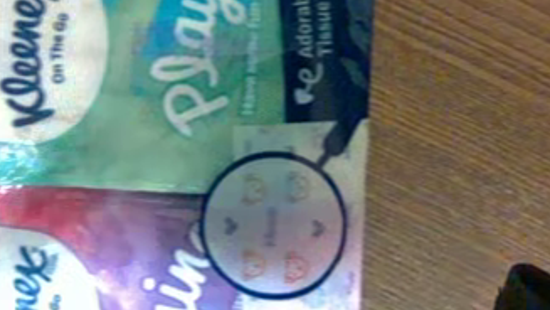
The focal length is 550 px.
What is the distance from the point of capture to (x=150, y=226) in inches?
4.02

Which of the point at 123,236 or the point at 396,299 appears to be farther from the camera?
the point at 396,299

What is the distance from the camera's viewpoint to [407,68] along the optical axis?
159 millimetres

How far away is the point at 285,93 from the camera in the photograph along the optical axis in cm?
9.9

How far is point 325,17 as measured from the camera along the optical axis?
3.89 inches

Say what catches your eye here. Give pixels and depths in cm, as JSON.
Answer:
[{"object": "tissue pack", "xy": [180, 54], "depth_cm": 9.7}]

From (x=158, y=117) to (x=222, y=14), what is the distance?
0.022 metres

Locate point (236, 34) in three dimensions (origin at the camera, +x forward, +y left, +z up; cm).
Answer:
(9.8, 0.7, 2.2)

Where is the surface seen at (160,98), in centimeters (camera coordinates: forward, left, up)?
(9.8, 2.1, 1.0)

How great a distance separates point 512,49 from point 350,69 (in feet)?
0.272

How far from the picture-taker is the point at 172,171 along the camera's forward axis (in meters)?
0.100

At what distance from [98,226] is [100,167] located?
0.037 feet

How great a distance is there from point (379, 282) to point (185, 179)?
8.5cm

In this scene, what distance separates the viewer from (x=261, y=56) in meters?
0.098

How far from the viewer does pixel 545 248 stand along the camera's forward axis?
16.7 cm

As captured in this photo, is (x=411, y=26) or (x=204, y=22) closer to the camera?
(x=204, y=22)

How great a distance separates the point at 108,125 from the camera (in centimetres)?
9.9

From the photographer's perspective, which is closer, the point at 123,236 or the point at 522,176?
the point at 123,236
